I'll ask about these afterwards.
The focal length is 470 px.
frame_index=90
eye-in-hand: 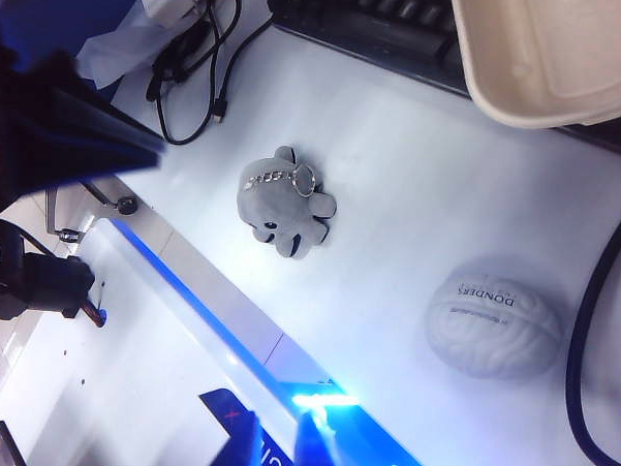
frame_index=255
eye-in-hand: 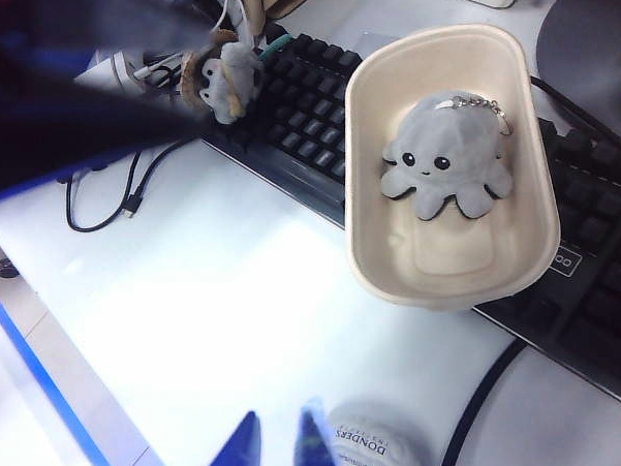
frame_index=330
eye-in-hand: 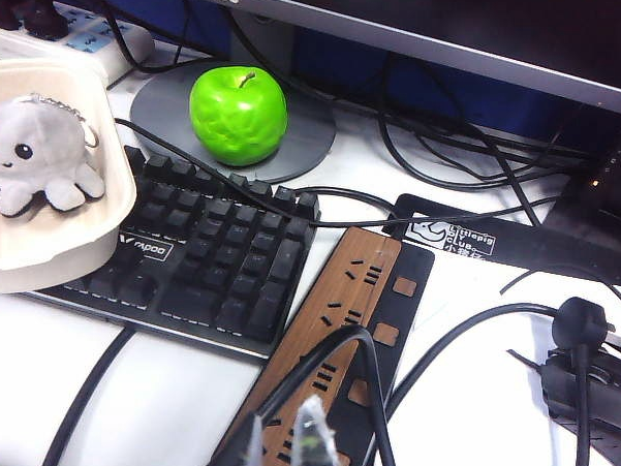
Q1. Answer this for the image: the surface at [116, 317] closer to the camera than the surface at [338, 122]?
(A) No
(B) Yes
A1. (B)

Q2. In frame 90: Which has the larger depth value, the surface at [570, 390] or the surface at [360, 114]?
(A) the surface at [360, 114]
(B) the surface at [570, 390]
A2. (A)

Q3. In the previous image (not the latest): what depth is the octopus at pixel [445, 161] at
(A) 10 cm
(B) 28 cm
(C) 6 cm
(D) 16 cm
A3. (B)

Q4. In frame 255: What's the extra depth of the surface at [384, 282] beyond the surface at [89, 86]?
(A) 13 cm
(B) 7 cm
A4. (A)

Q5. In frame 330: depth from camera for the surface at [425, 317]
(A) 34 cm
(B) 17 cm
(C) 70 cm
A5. (A)

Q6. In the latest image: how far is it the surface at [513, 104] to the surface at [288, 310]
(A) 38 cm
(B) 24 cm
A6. (A)

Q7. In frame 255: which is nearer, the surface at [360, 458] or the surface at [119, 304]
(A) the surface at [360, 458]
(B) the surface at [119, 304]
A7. (A)

